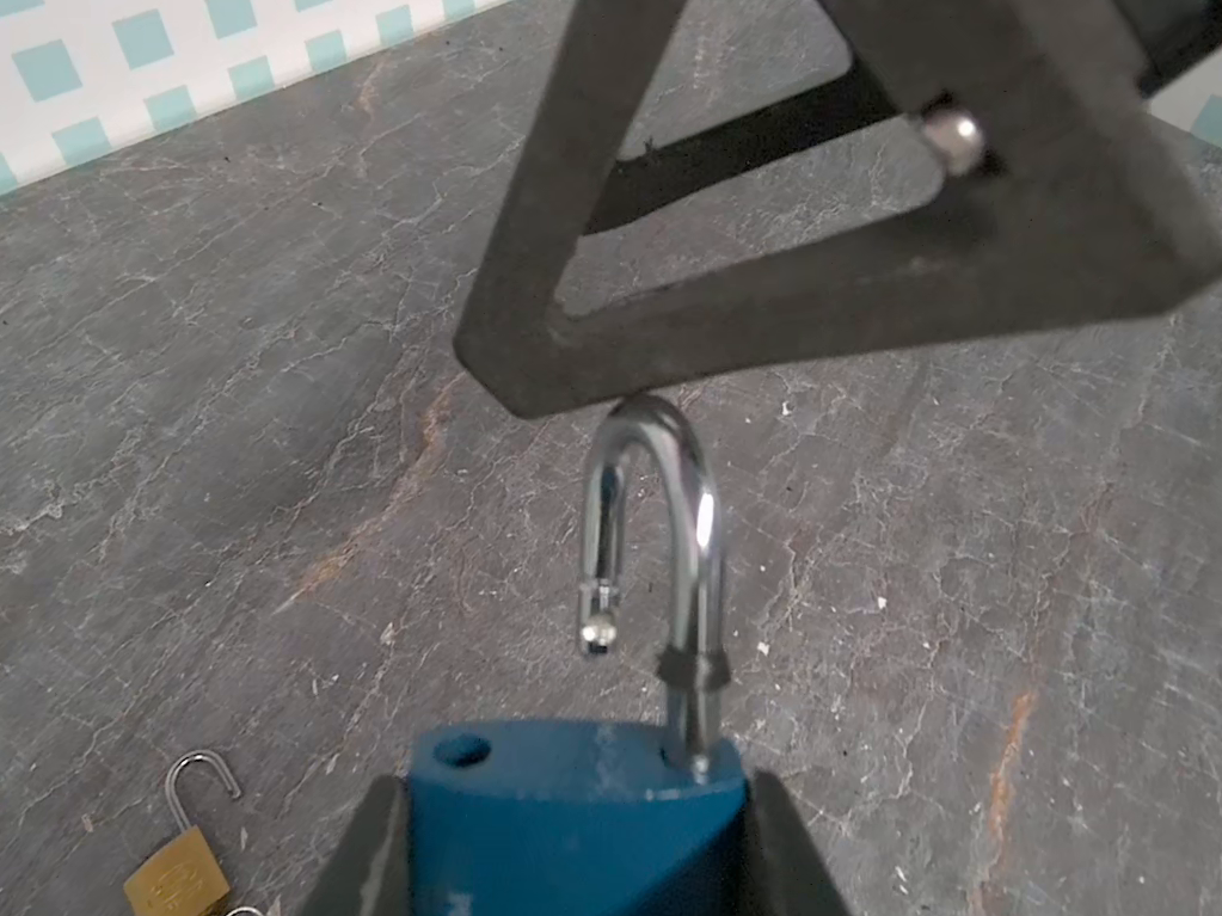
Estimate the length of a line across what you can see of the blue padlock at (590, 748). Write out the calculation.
Physical size ≈ 3.7 cm
Edge pixels: (415, 748), (734, 748)
Size in pixels = 734 - 415 = 319 px
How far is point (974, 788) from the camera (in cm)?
27.6
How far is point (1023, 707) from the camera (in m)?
0.29
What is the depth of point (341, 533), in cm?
33.9
